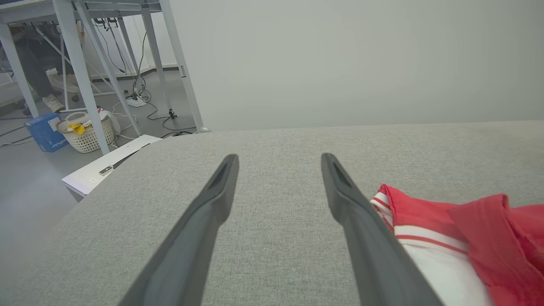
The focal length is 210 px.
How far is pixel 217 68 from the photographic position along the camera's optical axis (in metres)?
0.49

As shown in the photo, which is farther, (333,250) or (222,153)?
(222,153)

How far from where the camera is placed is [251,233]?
8.51 inches

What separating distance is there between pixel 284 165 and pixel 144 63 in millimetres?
2993

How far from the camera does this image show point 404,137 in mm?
342

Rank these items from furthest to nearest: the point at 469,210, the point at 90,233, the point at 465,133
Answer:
the point at 465,133 > the point at 90,233 > the point at 469,210

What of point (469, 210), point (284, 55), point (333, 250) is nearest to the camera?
point (469, 210)

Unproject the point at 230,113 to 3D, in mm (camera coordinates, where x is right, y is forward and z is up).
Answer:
(-108, 555, 89)

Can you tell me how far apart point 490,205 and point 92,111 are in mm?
1183

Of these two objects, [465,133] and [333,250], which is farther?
[465,133]

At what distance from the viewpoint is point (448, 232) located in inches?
7.28

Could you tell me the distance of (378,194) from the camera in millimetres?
221

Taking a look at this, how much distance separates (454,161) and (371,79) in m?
0.29

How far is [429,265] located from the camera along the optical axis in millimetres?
170

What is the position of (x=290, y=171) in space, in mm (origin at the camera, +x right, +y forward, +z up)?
(28, 292, -35)

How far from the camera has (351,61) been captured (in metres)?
0.48

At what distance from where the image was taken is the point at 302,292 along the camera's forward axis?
167mm

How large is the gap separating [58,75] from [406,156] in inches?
113.85

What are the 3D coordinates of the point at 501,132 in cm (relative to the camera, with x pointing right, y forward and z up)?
(39.1, 33.1, 2.4)

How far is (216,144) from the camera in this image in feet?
1.26

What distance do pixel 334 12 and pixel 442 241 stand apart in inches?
17.65

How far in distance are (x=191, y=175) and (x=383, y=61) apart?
489 millimetres
